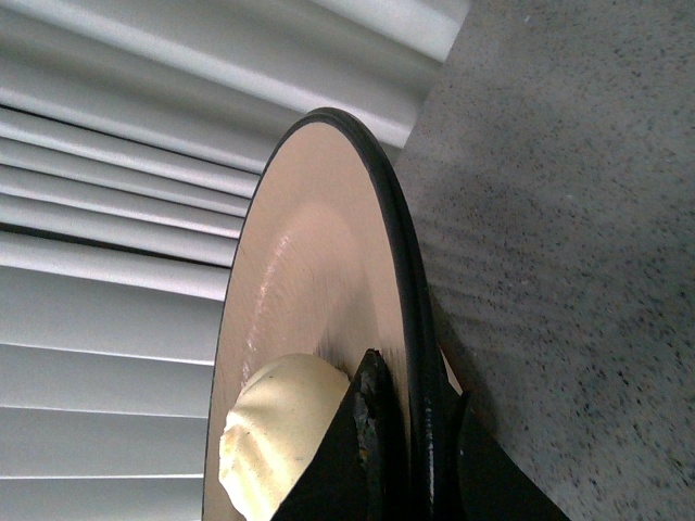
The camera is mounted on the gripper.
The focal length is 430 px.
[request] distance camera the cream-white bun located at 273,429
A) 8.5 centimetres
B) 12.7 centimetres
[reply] B
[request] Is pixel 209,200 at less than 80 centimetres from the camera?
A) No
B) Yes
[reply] B
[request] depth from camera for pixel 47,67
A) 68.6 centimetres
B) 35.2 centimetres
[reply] B
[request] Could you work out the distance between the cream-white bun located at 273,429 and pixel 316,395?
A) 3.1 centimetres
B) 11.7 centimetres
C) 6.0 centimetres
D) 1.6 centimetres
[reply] D
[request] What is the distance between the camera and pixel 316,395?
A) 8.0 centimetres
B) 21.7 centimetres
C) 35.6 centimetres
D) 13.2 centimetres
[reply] D
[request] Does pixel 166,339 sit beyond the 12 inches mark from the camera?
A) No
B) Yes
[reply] B
